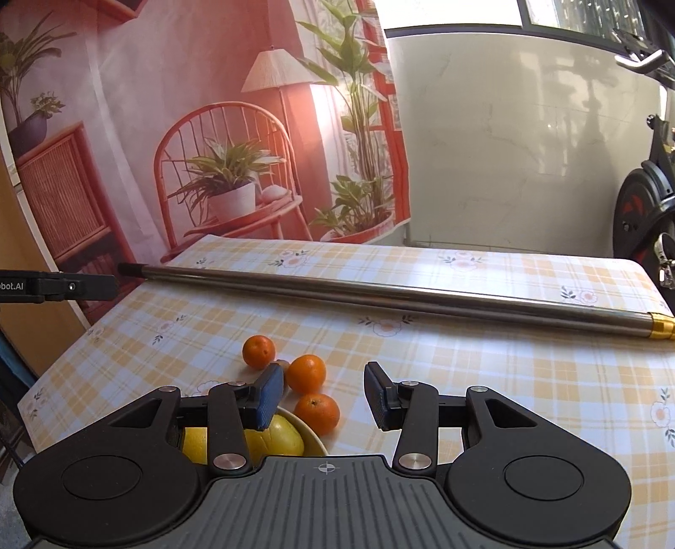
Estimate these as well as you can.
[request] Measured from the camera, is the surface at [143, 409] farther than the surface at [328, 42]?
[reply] No
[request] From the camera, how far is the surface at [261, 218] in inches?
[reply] 34.9 inches
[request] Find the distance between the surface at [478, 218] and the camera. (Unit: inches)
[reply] 49.5 inches
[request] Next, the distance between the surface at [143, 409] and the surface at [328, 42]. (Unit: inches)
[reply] 42.7 inches
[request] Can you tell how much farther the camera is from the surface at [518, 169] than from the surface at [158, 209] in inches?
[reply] 13.7 inches
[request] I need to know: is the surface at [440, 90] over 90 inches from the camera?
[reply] No
